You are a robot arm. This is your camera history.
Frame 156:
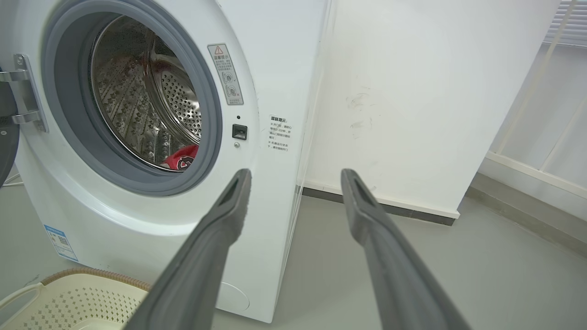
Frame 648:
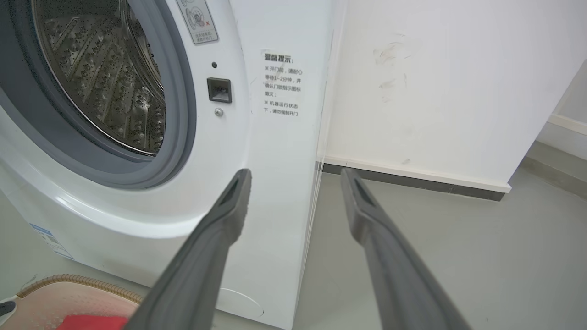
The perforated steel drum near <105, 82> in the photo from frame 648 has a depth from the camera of 54.0 cm.
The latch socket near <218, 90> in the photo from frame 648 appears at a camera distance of 21.3 cm.
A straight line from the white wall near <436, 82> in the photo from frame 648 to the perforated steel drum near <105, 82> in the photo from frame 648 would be 90.1 cm long.
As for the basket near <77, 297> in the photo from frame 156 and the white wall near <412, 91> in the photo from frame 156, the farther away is the white wall.
